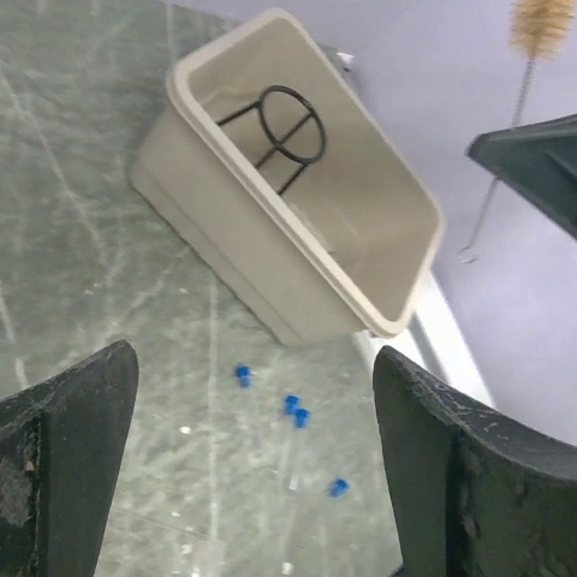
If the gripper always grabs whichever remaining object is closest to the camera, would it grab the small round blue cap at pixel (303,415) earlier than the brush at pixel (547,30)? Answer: no
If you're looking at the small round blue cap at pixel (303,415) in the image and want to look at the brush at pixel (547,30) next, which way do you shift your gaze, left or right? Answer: right
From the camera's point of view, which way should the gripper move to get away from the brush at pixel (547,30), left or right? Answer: left
